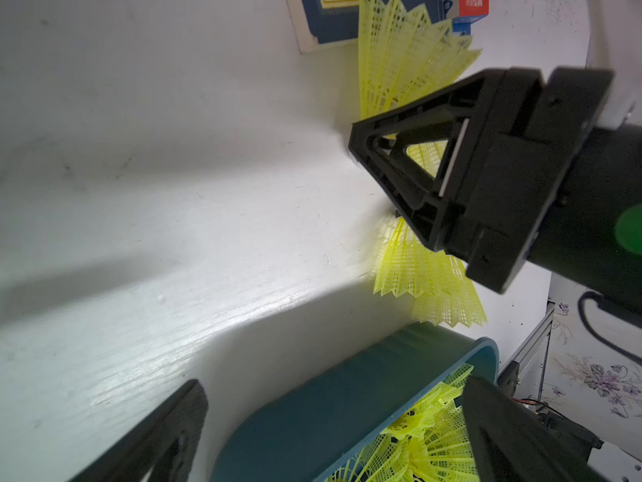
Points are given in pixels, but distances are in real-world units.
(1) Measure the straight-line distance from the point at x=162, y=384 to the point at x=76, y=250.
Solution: Approx. 7.0 cm
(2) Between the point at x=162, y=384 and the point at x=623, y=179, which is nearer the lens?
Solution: The point at x=623, y=179
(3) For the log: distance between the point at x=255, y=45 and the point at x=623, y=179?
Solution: Approx. 15.2 cm
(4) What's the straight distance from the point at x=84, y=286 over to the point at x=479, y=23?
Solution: Approx. 32.3 cm
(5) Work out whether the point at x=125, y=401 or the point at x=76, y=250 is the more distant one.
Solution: The point at x=125, y=401
